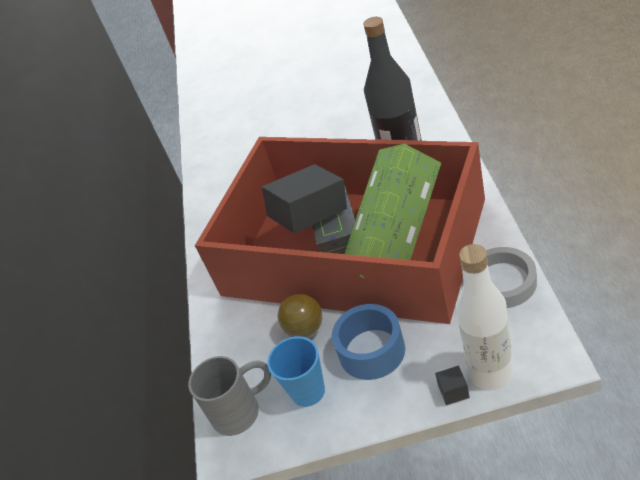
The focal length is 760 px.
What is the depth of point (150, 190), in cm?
236.0
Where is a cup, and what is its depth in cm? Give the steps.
Pixel: (294, 364)
Endpoints: (280, 342), (322, 396)
Size in the image = √((322 − 280)² + (396 − 342)²) = 68 px
Physical size ≈ 9.3 cm
Depth = focal length × physical size ÷ size in the image = 760 × 9.3 ÷ 68 = 103.9 cm
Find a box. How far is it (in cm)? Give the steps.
Pixel: (304, 198)
Endpoints: (267, 214), (343, 182)
Size in the image = √((343 − 267)² + (214 − 182)²) = 82 px
Physical size ≈ 12.9 cm
Depth = focal length × physical size ÷ size in the image = 760 × 12.9 ÷ 82 = 119.6 cm
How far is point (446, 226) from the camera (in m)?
1.047
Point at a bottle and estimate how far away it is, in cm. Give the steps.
Pixel: (483, 323)
Endpoints: (458, 321), (506, 313)
Size in the image = √((506 − 458)² + (321 − 313)²) = 49 px
Physical size ≈ 5.7 cm
Depth = focal length × physical size ÷ size in the image = 760 × 5.7 ÷ 49 = 88.4 cm
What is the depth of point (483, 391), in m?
0.990
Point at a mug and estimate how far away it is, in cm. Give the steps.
Pixel: (234, 403)
Endpoints: (189, 379), (257, 403)
Size in the image = √((257 − 189)² + (403 − 379)²) = 72 px
Physical size ≈ 9.9 cm
Depth = focal length × physical size ÷ size in the image = 760 × 9.9 ÷ 72 = 104.5 cm
